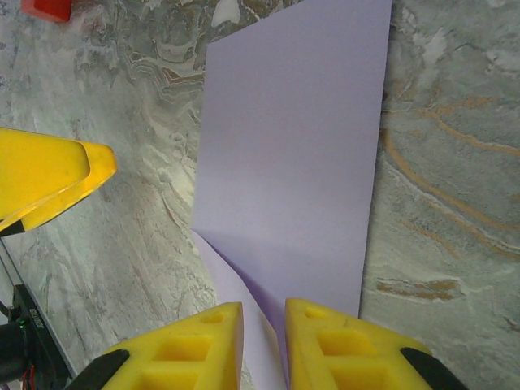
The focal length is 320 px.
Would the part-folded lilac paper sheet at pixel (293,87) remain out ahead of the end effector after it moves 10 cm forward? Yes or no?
No

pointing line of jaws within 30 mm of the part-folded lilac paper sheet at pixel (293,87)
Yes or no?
No

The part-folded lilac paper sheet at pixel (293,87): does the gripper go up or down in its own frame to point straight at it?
Up

